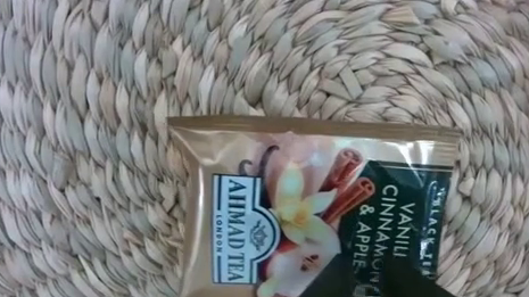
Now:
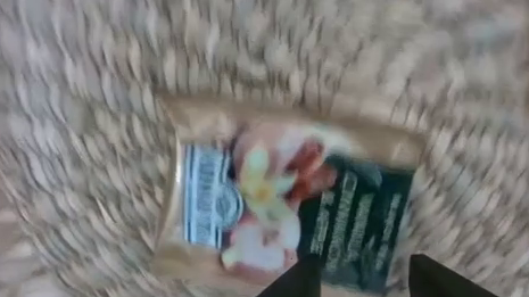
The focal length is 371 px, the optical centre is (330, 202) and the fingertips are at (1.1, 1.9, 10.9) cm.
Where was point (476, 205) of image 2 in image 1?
[486, 245]
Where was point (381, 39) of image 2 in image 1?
[385, 80]
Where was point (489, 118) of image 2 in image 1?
[495, 159]
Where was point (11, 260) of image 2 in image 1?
out of view
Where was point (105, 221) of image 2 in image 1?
[89, 279]
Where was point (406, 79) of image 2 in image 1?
[412, 118]
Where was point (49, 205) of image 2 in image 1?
[24, 263]
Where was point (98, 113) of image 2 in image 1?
[81, 163]
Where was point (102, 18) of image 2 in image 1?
[86, 64]
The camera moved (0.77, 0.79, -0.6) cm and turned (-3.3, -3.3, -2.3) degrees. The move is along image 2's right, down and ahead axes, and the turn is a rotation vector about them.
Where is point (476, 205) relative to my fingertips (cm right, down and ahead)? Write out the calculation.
Match in image 1: (486, 245)
Lens distortion: small
With the camera's turn undone = (486, 245) rotated by (3.3, 3.3, 2.3) degrees = (509, 231)
Shift in x = 509 - 476 = 33 px
Pixels from centre = 509 - 330 = 179 px
Depth = (focal length * move right - pixels from centre * move ahead) / shift = (371 * 0.77 - 179 * (-0.6)) / 33 = (285.67 - (-107.4)) / 33 = 393.07 / 33 = 11.9 cm
Right of the camera = (x - centre x) * depth / focal length = (476 - 330) * 11.9 / 371 = 4.7 cm
Down from the camera = (y - centre y) * depth / focal length = (205 - 202) * 11.9 / 371 = 0.1 cm
Offset = (right, down, depth) - fingertips = (4.7, 0.1, 11.9) - (1.1, 1.9, 10.9) = (3.6, -1.8, 1.0) cm
Between the fingers? no
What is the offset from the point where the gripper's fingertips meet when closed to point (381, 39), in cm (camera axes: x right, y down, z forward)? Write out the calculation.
Match in image 1: (385, 80)
Lens distortion: small
With the camera's turn undone = (385, 80) rotated by (3.3, 3.3, 2.3) degrees = (414, 57)
Shift in x = 414 - 381 = 33 px
Pixels from centre = 414 - 330 = 84 px
Depth = (focal length * move right - pixels from centre * move ahead) / shift = (371 * 0.77 - 84 * (-0.6)) / 33 = (285.67 - (-50.4)) / 33 = 336.07 / 33 = 10.2 cm
Right of the camera = (x - centre x) * depth / focal length = (381 - 330) * 10.2 / 371 = 1.4 cm
Down from the camera = (y - centre y) * depth / focal length = (39 - 202) * 10.2 / 371 = -4.5 cm
Offset = (right, down, depth) - fingertips = (1.4, -4.5, 10.2) - (1.1, 1.9, 10.9) = (0.3, -6.4, -0.7) cm
Between the fingers? no
